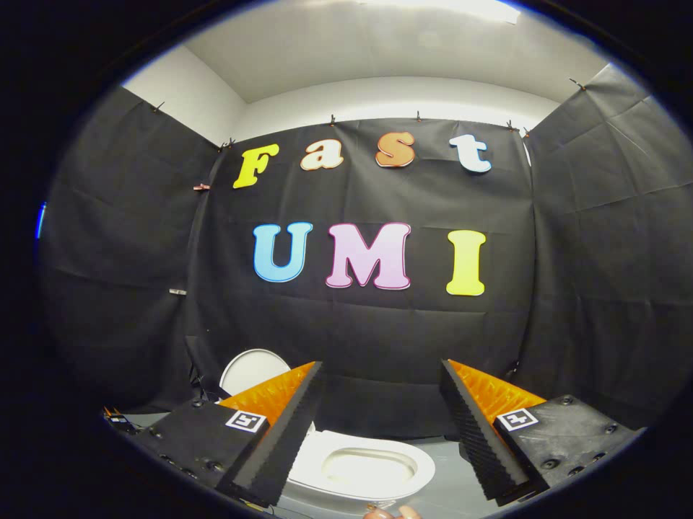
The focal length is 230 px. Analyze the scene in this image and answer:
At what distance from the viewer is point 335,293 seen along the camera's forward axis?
1.019 meters

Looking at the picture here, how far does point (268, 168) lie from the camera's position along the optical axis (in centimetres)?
124.3

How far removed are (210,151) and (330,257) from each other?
137.6 centimetres

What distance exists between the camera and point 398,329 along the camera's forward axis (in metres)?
0.916

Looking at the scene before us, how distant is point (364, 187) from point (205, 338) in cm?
144.7

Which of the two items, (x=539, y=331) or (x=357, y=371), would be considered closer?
(x=539, y=331)

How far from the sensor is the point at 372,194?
103.8cm

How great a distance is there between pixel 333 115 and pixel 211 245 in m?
1.242

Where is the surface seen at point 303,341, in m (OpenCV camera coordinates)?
(-0.220, 0.447, 1.047)

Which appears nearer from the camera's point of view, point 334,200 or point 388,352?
point 388,352

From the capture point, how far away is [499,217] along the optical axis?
83.9 cm

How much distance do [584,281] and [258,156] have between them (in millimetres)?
1831

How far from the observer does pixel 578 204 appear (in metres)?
0.513

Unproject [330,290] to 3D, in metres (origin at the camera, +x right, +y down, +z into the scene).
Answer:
(-0.071, 0.159, 1.026)

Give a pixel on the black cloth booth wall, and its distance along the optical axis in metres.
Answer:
[364, 332], 0.961 metres

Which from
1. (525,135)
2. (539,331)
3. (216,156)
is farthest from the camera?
(216,156)

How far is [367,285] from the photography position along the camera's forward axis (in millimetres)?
978

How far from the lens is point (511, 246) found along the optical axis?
80.1 centimetres

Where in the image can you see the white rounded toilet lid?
(250, 368)
